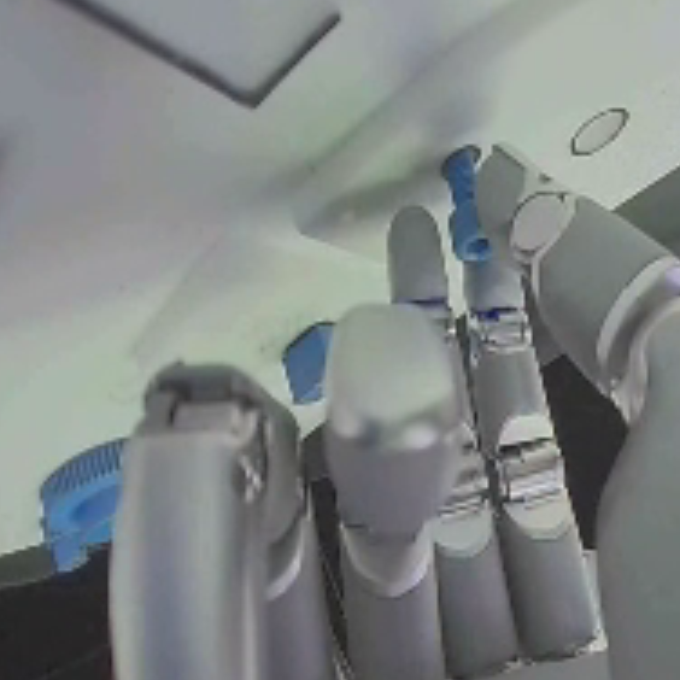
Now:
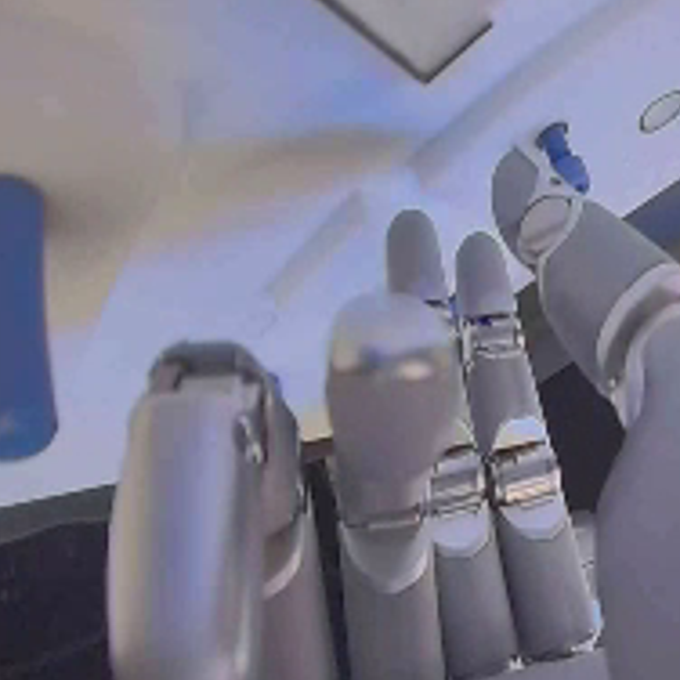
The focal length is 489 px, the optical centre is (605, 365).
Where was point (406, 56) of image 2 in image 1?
[222, 74]
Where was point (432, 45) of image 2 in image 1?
[263, 56]
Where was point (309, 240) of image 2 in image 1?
[171, 298]
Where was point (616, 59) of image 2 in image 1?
[539, 70]
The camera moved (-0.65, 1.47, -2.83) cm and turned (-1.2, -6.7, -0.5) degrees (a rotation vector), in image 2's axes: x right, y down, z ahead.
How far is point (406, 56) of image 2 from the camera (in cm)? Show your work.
Match in image 1: (222, 74)
Lens distortion: too large to triangulate
Depth by eye: about 8.1 cm
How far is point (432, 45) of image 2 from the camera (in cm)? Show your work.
Match in image 1: (263, 56)
Lens distortion: too large to triangulate
Depth by eye: about 8.2 cm
